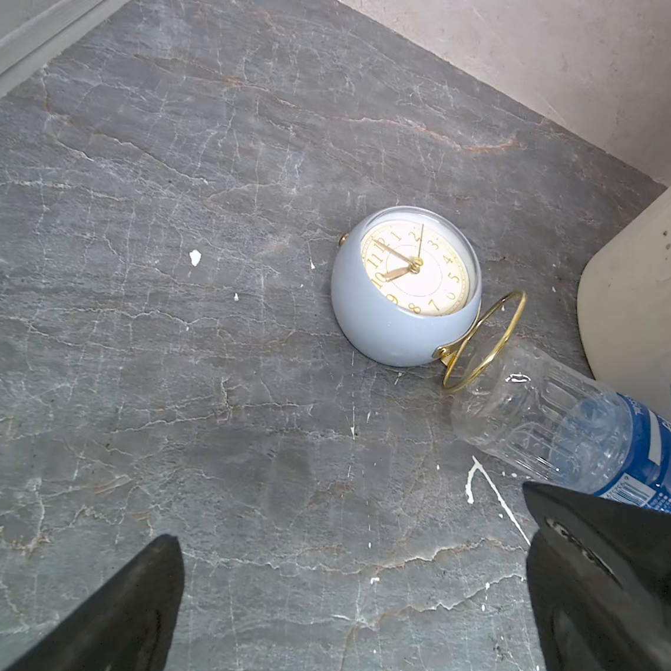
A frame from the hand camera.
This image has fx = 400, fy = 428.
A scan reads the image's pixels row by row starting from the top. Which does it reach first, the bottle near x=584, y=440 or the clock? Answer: the clock
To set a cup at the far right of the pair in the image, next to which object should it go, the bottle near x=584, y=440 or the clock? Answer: the bottle
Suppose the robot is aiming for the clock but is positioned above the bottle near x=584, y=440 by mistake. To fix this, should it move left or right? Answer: left
